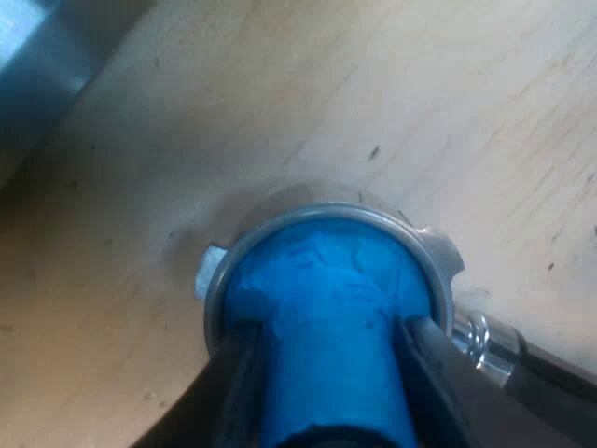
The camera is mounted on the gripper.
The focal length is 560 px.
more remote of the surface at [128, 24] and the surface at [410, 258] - the surface at [128, 24]
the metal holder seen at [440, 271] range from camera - 5.2 in
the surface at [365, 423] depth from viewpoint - 3.2 in
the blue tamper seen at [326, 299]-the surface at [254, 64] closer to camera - the blue tamper seen at [326, 299]
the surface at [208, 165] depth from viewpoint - 6.4 in
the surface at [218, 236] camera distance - 6.5 in
